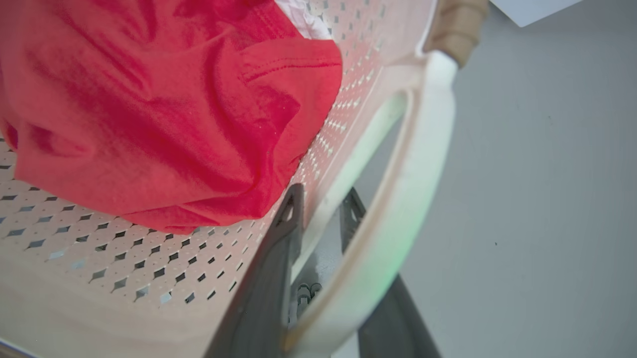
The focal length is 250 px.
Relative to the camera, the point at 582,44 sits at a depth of 0.415 m.
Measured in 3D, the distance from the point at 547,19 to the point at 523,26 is 0.055 m.
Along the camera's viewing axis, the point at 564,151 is 0.448 m out.
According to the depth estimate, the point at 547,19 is 0.407 m from the camera.
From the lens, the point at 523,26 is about 0.401 m away.
